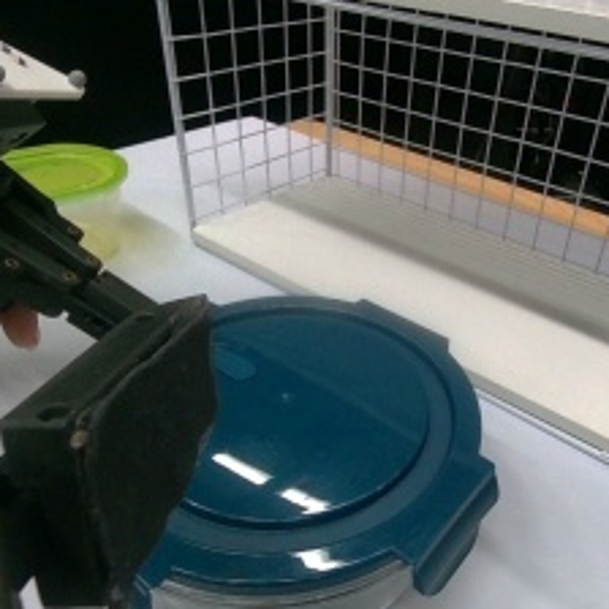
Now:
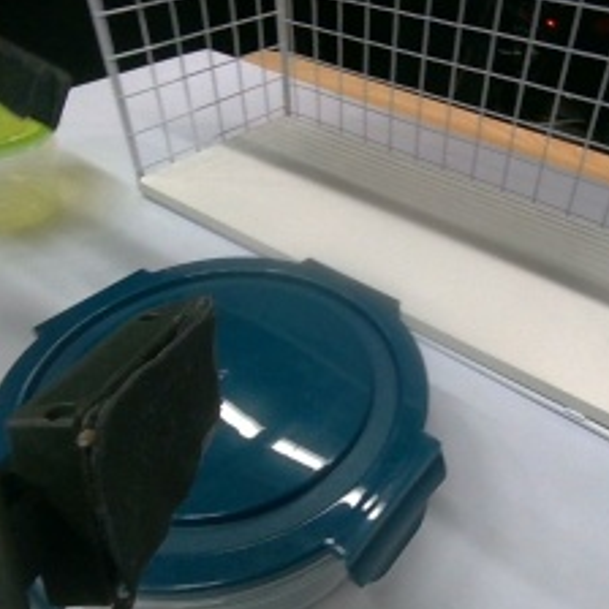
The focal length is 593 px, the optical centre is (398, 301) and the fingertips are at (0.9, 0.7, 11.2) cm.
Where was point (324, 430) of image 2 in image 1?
[386, 448]
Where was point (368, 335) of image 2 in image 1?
[421, 367]
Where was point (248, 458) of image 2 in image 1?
[314, 470]
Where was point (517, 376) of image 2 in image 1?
[554, 419]
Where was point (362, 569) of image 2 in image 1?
[425, 577]
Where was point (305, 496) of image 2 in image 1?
[370, 506]
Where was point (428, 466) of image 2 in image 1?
[483, 486]
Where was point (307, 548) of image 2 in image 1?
[374, 554]
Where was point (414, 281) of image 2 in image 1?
[454, 329]
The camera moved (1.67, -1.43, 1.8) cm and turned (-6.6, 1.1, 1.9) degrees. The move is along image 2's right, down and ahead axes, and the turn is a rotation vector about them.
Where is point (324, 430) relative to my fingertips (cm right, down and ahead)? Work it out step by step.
Match in image 1: (386, 448)
Lens distortion: small
Without the rotation = (386, 448) rotated by (6.6, -1.1, -1.9) degrees = (379, 378)
Shift in x = 379 - 324 = 55 px
Pixels from centre = 379 - 398 = -19 px
Depth = (focal length * move right - pixels from centre * move ahead) / shift = (593 * 1.67 - (-19) * 1.8) / 55 = (990.31 - (-34.2)) / 55 = 1024.51 / 55 = 18.6 cm
Right of the camera = (x - centre x) * depth / focal length = (324 - 398) * 18.6 / 593 = -2.3 cm
Down from the camera = (y - centre y) * depth / focal length = (430 - 301) * 18.6 / 593 = 4.0 cm
From the fingertips = (right, down, depth) - fingertips = (-2.3, 4.0, 18.6) - (0.9, 0.7, 11.2) = (-3.2, 3.3, 7.4) cm
Between the fingers? no
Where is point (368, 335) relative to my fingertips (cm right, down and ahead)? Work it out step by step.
Match in image 1: (421, 367)
Lens distortion: small
Without the rotation = (421, 367) rotated by (6.6, -1.1, -1.9) degrees = (411, 298)
Shift in x = 411 - 368 = 43 px
Pixels from centre = 411 - 398 = 13 px
Depth = (focal length * move right - pixels from centre * move ahead) / shift = (593 * 1.67 - 13 * 1.8) / 43 = (990.31 - 23.4) / 43 = 966.91 / 43 = 22.5 cm
Right of the camera = (x - centre x) * depth / focal length = (368 - 398) * 22.5 / 593 = -1.1 cm
Down from the camera = (y - centre y) * depth / focal length = (335 - 301) * 22.5 / 593 = 1.3 cm
From the fingertips = (right, down, depth) - fingertips = (-1.1, 1.3, 22.5) - (0.9, 0.7, 11.2) = (-2.0, 0.6, 11.3) cm
Between the fingers? no
